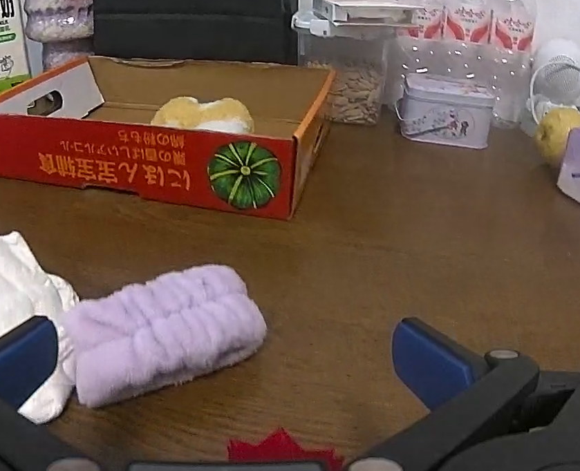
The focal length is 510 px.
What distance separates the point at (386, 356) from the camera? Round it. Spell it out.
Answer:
twenty-nine centimetres
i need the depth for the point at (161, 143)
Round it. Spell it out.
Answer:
thirty-nine centimetres
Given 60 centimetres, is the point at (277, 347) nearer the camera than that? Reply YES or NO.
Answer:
YES
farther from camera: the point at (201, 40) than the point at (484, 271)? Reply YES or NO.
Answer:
YES
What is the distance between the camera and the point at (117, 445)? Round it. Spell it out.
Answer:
twenty-two centimetres
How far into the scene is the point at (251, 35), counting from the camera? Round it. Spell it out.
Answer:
fifty-six centimetres
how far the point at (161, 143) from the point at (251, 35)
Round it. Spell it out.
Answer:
twenty-four centimetres
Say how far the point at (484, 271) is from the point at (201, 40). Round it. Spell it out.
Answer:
forty-two centimetres
